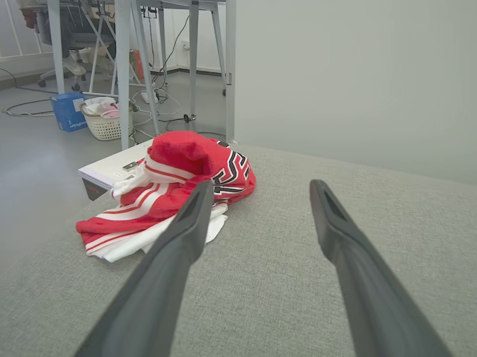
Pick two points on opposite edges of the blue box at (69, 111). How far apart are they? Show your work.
Actual size ≈ 21.3 cm
Opposite edges: (66, 92), (73, 130)
Size in pixels = √((73 − 66)² + (130 − 92)²) = 39 px
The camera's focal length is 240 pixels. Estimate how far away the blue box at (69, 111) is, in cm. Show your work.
Depth = focal length × actual size / size in pixels = 240 × 21.3 / 39 = 131.1 cm
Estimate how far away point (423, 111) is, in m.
0.568
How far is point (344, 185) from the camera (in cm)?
37.6
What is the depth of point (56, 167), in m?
1.091
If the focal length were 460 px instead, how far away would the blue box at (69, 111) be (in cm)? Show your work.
Depth = focal length × actual size / size in pixels = 460 × 21.3 / 39 = 251.2 cm
